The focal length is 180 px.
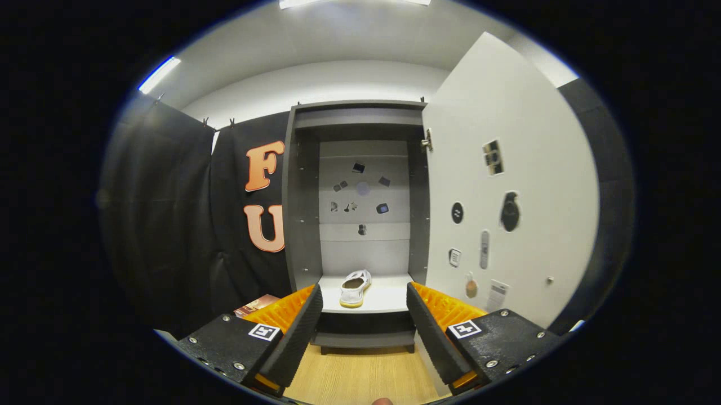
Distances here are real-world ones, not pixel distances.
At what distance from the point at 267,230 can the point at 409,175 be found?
791 mm

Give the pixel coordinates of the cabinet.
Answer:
[302,225]

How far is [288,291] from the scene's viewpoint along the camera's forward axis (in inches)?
35.60

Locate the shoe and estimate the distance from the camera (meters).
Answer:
(355, 287), 0.485 meters

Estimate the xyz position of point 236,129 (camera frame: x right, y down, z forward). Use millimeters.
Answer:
(-903, -651, 937)

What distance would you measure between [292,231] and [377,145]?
0.51 metres

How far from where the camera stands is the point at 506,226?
0.16 metres

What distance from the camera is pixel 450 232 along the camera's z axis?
0.31m

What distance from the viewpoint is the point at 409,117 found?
0.42 meters

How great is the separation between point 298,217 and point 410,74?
1.78 meters

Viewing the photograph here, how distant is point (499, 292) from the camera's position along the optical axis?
15.3 cm

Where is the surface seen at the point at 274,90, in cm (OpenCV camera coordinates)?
(-85.4, -127.6, 120.4)

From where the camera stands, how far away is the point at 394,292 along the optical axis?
531 millimetres

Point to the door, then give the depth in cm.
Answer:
[506,185], 15.8 cm

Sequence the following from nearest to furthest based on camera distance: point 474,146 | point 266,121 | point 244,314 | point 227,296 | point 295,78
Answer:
point 474,146 < point 244,314 < point 227,296 < point 266,121 < point 295,78

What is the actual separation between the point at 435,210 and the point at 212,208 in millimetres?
1190

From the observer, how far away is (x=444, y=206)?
1.091 ft

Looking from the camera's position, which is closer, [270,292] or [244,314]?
[244,314]

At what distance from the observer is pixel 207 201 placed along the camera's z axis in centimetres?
82.3

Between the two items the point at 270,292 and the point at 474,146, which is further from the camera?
the point at 270,292
